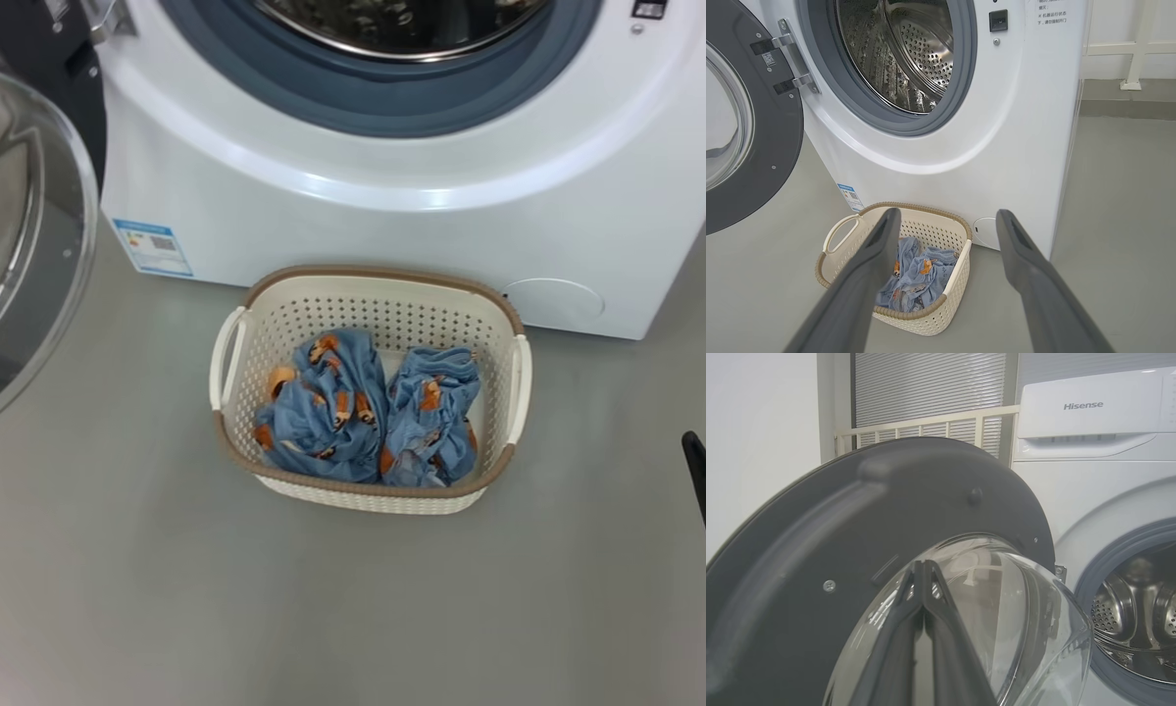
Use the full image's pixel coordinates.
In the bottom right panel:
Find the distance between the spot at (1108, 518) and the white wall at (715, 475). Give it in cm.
144.9 centimetres
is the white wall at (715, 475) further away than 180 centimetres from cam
No
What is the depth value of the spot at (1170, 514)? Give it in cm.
34.1 centimetres
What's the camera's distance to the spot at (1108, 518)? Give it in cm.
37.5 centimetres
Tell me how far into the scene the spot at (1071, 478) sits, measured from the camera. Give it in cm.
38.3 centimetres
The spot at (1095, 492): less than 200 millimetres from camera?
No
